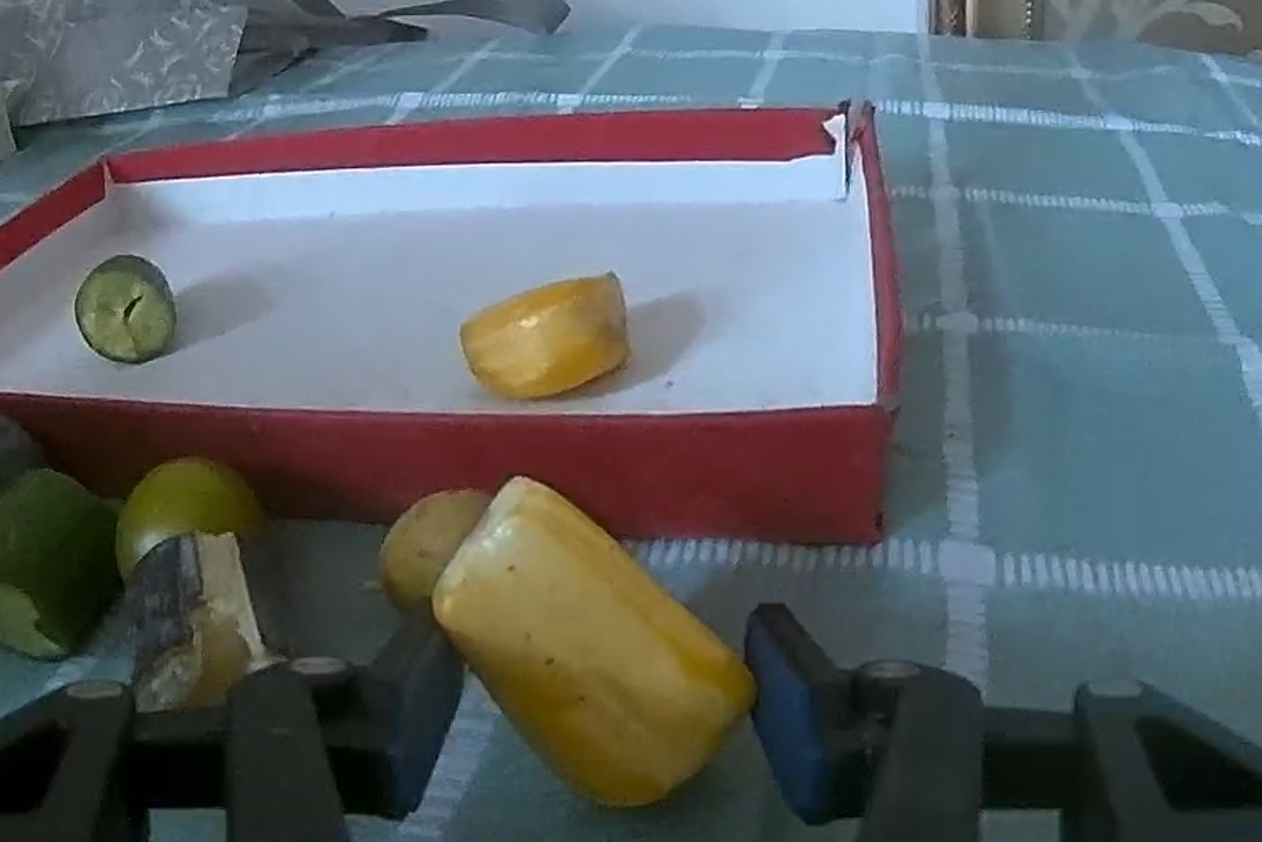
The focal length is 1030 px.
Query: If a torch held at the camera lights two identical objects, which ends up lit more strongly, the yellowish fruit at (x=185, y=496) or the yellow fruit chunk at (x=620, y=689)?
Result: the yellow fruit chunk
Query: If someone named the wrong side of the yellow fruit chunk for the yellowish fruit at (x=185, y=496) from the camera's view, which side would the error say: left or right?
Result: right
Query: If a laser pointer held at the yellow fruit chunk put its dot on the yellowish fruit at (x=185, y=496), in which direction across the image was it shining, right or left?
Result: left
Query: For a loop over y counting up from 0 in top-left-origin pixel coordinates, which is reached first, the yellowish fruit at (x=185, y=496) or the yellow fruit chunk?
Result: the yellowish fruit
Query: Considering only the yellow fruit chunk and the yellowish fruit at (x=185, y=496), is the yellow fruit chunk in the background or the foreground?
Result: the foreground
